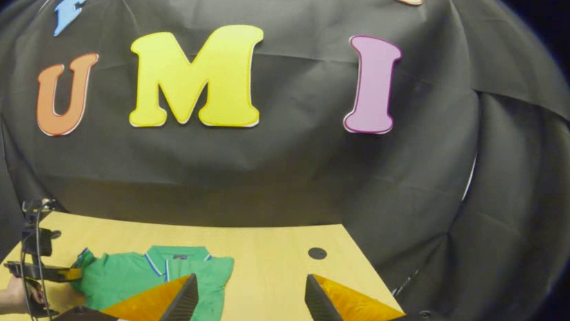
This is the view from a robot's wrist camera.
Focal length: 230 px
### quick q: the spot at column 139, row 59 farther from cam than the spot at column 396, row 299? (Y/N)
N.

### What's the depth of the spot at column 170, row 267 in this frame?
41.1 cm.

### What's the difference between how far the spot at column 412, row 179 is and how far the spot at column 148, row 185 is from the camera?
10.8 cm.

